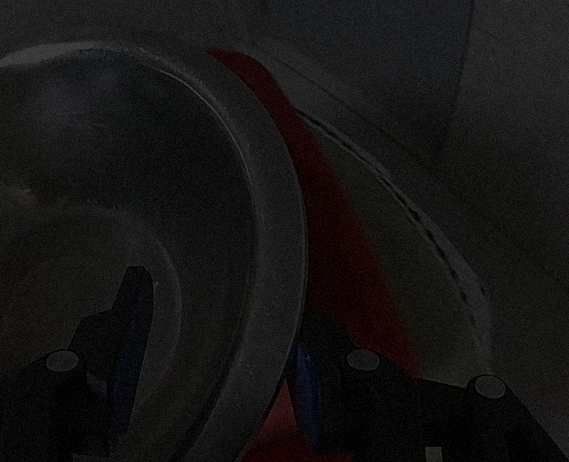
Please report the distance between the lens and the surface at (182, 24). approximately 137 cm
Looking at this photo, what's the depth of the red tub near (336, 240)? approximately 16 cm
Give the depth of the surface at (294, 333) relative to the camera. approximately 9 cm
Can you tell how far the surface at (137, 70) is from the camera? approximately 14 cm
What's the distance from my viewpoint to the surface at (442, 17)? approximately 81 cm
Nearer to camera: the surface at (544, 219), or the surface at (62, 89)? the surface at (62, 89)
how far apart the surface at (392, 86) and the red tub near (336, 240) approximately 115 cm
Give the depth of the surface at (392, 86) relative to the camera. approximately 119 cm
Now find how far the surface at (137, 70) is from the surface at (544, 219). approximately 109 cm
